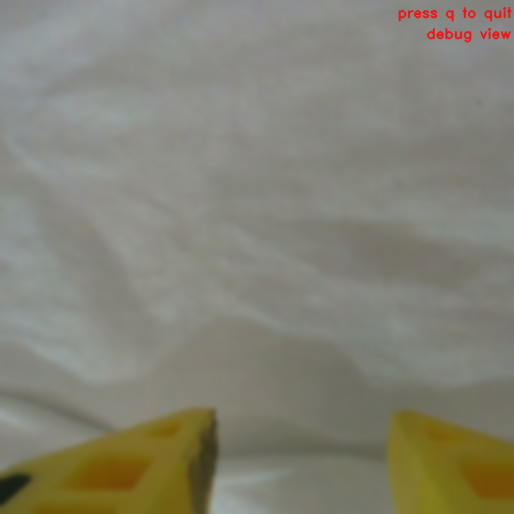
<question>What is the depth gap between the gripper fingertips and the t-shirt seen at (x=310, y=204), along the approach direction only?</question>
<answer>54 millimetres.</answer>
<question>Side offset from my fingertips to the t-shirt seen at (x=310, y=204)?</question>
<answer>Right: 2 millimetres.</answer>
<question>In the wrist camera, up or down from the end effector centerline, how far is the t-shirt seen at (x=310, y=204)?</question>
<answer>Up: 32 millimetres.</answer>
